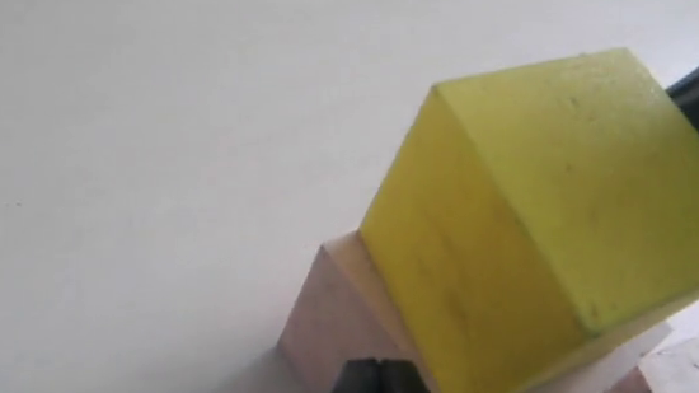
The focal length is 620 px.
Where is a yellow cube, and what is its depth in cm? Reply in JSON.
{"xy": [553, 210], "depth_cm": 12.2}
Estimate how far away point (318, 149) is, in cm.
29.1
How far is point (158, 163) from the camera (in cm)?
26.2
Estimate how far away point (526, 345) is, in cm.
13.1
